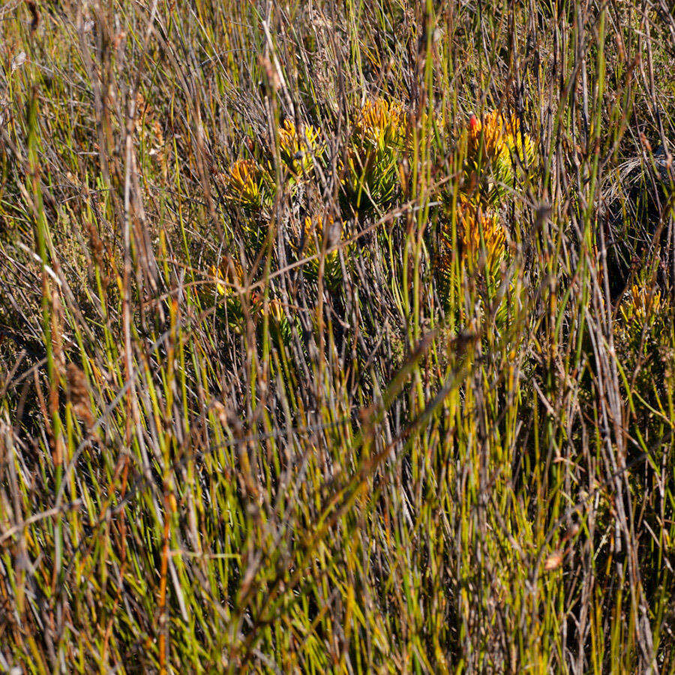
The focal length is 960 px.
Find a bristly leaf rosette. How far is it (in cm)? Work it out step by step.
Position in the image: (376, 155)
Endpoints: (364, 209), (386, 101)
Apparent size = sqrt((386 - 364)^2 + (209 - 101)^2) = 110 px
Real size: about 12.3 cm
Depth = focal length * real size / apparent size = 960 * 12.3 / 110 = 107.3 cm
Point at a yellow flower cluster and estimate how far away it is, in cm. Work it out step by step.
Position in the image: (496, 152)
Endpoints: (487, 198), (503, 114)
Apparent size = sqrt((503 - 487)^2 + (198 - 114)^2) = 86 px
Real size: about 9.2 cm
Depth = focal length * real size / apparent size = 960 * 9.2 / 86 = 102.7 cm
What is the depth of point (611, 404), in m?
0.87
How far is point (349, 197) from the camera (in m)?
1.08
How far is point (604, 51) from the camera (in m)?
1.33
